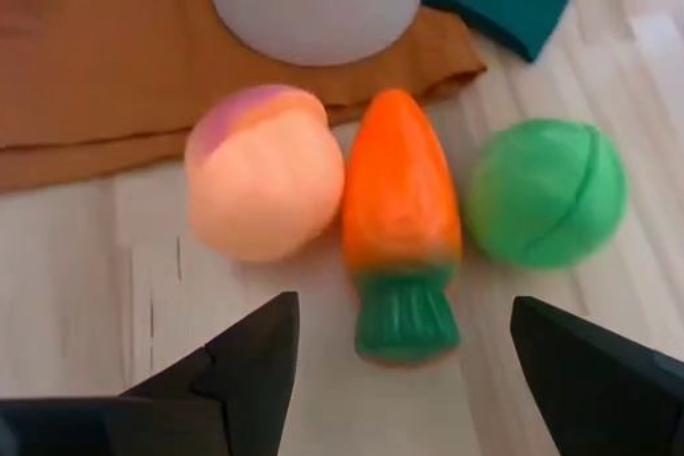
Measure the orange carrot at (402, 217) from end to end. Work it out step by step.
Real size: about 9.0 cm
Endpoints: (402, 90), (402, 362)
Size in the image = 362 - 90 = 272 px
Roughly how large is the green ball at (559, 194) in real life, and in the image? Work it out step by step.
Real size: about 4.7 cm
Endpoints: (468, 194), (626, 194)
Size in the image = 626 - 468 = 158 px
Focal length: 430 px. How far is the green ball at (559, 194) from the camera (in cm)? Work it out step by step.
Depth = focal length * real size / size in the image = 430 * 4.7 / 158 = 12.8 cm
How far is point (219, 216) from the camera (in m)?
0.119
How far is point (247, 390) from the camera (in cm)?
6.8
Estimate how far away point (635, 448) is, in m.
0.067
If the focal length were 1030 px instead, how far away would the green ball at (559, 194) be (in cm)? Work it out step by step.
Depth = focal length * real size / size in the image = 1030 * 4.7 / 158 = 30.6 cm
